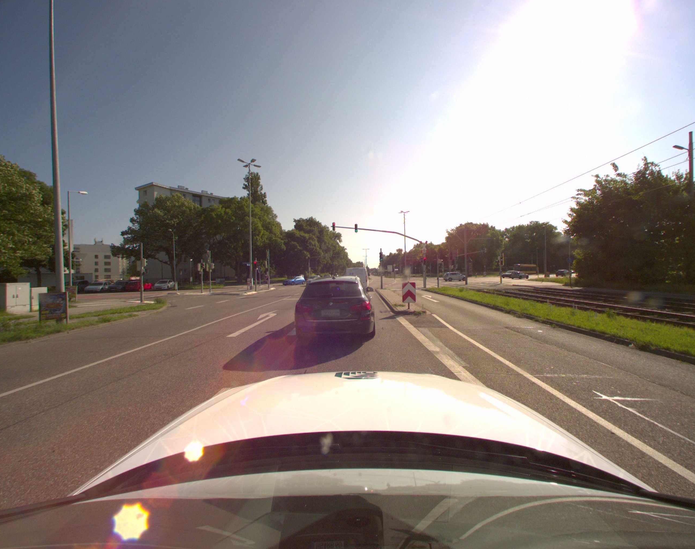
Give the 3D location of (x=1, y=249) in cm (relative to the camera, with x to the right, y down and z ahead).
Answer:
(-2180, -154, 1687)

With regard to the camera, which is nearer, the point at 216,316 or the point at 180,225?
the point at 216,316

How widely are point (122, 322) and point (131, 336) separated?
4.02m

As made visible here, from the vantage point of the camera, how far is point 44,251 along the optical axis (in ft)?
76.3

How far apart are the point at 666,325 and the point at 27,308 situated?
1087 inches

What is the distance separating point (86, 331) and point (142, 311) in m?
5.42

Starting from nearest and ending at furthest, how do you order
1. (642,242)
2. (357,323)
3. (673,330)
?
(357,323) < (673,330) < (642,242)

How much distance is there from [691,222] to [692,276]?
147 inches

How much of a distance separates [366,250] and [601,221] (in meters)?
57.8

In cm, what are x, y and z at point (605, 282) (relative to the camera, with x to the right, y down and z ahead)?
(2382, 74, 2367)

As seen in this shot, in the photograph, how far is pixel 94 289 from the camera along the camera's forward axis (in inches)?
1438

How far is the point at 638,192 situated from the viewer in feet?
66.2

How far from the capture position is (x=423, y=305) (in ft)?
38.1

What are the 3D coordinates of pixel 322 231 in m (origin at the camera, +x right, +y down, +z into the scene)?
(-6.29, -10.82, 66.31)

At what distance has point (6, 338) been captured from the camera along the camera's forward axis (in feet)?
23.3

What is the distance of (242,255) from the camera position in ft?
183

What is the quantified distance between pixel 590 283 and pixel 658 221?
7.68 m

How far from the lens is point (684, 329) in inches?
246

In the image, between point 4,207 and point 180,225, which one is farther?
point 180,225

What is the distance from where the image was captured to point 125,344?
256 inches

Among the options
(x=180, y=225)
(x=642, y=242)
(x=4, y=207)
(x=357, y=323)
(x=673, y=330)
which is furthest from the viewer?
(x=180, y=225)

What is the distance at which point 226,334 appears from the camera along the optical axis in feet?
23.3

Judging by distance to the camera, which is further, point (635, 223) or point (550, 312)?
point (635, 223)
